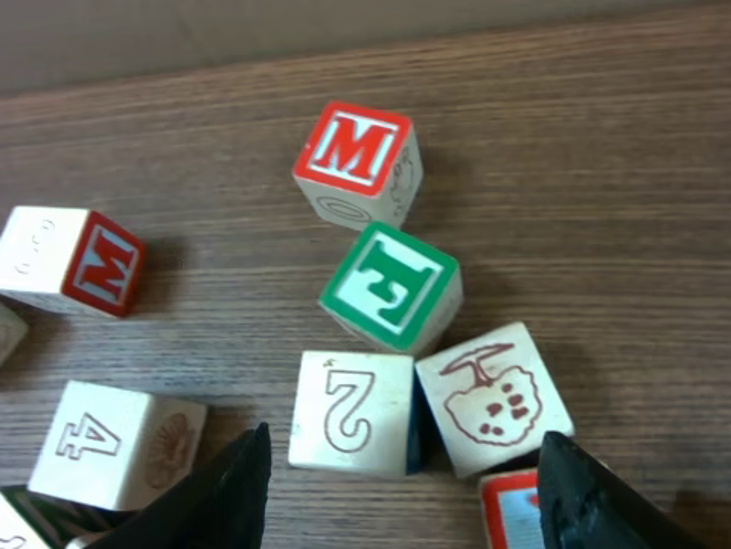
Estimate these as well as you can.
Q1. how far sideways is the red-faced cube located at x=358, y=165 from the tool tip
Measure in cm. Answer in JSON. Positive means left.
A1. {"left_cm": 1.4}

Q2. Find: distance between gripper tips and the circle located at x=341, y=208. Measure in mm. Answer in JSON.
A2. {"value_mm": 92}

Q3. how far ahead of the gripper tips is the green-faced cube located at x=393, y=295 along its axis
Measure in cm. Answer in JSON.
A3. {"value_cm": 5.1}

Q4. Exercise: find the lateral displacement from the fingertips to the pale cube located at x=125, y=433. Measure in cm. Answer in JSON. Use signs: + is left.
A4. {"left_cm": 7.5}

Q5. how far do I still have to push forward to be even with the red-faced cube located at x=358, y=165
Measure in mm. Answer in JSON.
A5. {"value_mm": 81}

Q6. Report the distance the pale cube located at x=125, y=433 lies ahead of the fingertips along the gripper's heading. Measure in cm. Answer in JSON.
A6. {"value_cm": 3.0}

